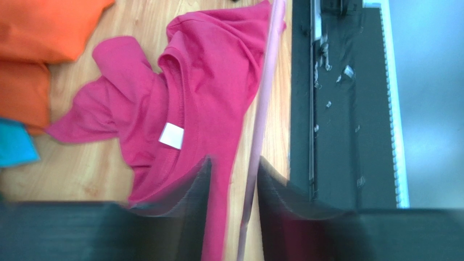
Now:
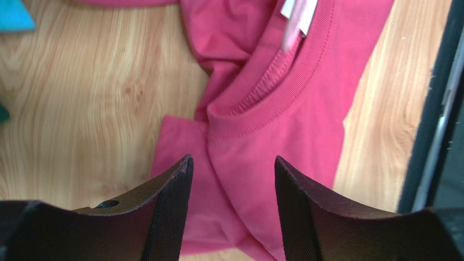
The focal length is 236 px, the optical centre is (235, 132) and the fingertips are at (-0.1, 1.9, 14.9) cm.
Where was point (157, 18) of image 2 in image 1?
[109, 146]
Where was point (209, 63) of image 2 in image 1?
[134, 169]
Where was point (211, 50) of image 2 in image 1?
[135, 161]
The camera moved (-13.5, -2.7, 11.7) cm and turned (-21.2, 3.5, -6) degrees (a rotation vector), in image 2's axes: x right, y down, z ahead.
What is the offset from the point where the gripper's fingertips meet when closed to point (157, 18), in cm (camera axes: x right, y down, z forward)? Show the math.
In image 1: (109, 146)
Lens distortion: small
Without the rotation = (109, 146) rotated by (21.2, -3.5, 6) degrees = (85, 39)
Disparity in x = 85 − 157 = -72 px
Pixels from centre = 85 − 235 = -150 px
Depth = (focal length × move right − pixels from centre × move ahead) ÷ disparity = (236 × (-13.5) − (-150) × 11.7) ÷ (-72) = (-3186 − (-1755)) ÷ (-72) = -1431 ÷ (-72) = 19.9 cm
Right of the camera ≈ -6.6 cm
Down from the camera ≈ -9.8 cm
From the fingertips = (right, down, depth) − fingertips = (-6.6, -9.8, 19.9) − (-0.1, 1.9, 14.9) = (-6.5, -11.7, 5.0) cm
Between the fingers? no
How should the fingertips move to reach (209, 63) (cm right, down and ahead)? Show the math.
In image 1: (134, 169)
Lens distortion: small
Without the rotation = (134, 169) rotated by (21.2, -3.5, 6) degrees = (115, 68)
Disparity in x = 115 − 209 = -94 px
Pixels from centre = 115 − 235 = -120 px
Depth = (focal length × move right − pixels from centre × move ahead) ÷ disparity = (236 × (-13.5) − (-120) × 11.7) ÷ (-94) = (-3186 − (-1404)) ÷ (-94) = -1782 ÷ (-94) = 19.0 cm
Right of the camera = (x − centre x) × depth ÷ focal length = (209 − 235) × 19.0 ÷ 236 = -2.1 cm
Down from the camera = (y − centre y) × depth ÷ focal length = (63 − 132) × 19.0 ÷ 236 = -5.6 cm
From the fingertips = (right, down, depth) − fingertips = (-2.1, -5.6, 19.0) − (-0.1, 1.9, 14.9) = (-2.0, -7.5, 4.1) cm
Between the fingers? no
